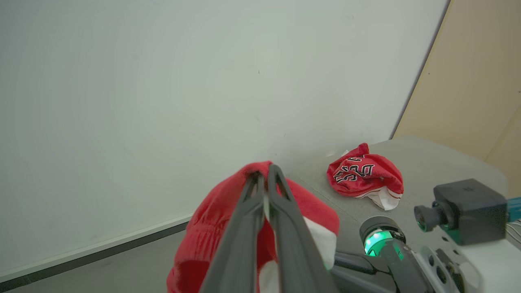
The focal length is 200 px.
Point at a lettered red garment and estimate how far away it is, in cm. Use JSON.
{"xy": [364, 175], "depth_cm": 51.0}
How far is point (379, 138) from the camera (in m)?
1.538
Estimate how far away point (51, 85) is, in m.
0.393
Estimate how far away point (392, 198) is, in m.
0.489
